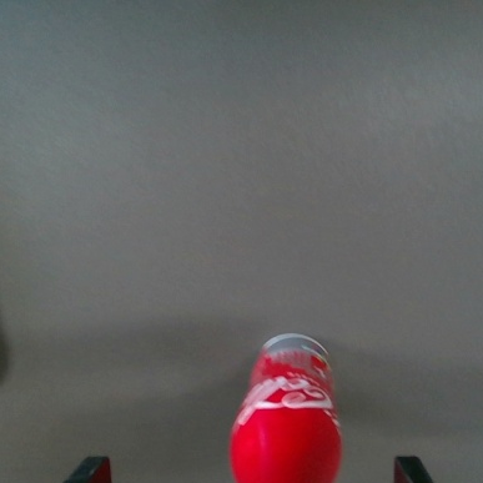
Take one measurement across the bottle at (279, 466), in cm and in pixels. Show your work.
Actual span ≈ 4.2 cm
Endpoints: (232, 466), (337, 466)
Apparent span = 337 - 232 = 105 px
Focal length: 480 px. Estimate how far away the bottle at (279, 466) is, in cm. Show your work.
Depth = focal length · actual span / apparent span = 480 · 4.2 / 105 = 19.2 cm
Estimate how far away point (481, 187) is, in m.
0.30
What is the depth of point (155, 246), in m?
0.31
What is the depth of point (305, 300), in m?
0.32
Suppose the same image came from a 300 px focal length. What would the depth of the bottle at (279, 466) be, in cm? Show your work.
Depth = focal length · actual span / apparent span = 300 · 4.2 / 105 = 12.0 cm
